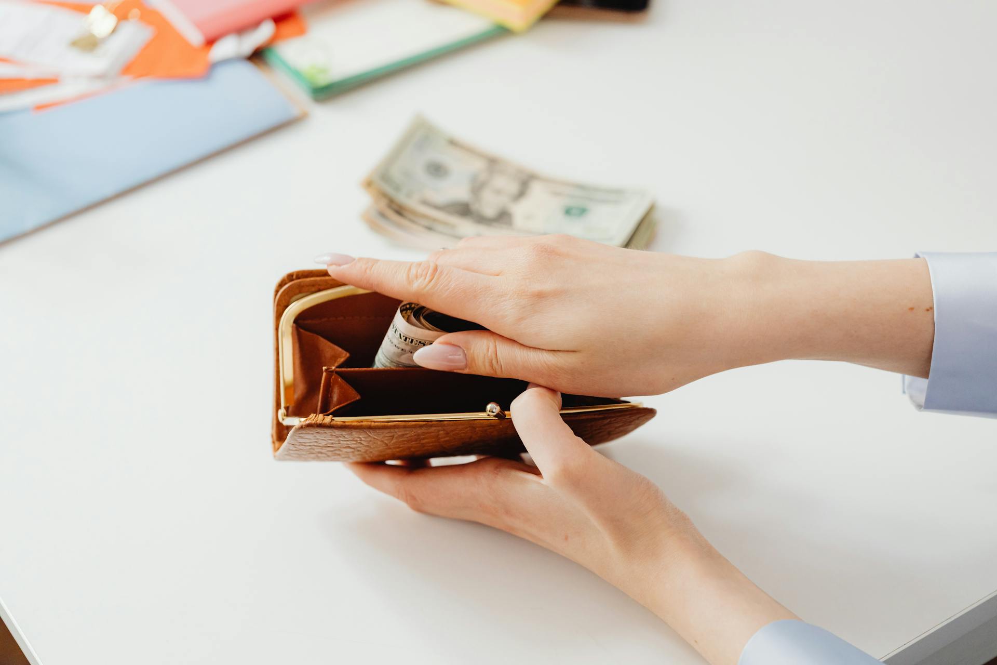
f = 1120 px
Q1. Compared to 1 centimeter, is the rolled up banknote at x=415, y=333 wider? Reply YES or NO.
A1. YES

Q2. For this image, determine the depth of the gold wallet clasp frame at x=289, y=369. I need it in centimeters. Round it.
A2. 49 centimeters

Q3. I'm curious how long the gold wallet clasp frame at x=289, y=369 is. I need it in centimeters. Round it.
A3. 16 centimeters

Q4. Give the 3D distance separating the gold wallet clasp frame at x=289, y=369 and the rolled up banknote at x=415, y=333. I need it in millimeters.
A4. 58 millimeters

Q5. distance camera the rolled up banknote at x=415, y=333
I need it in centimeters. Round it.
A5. 49 centimeters

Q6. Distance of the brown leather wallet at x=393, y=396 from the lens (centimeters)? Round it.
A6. 51 centimeters

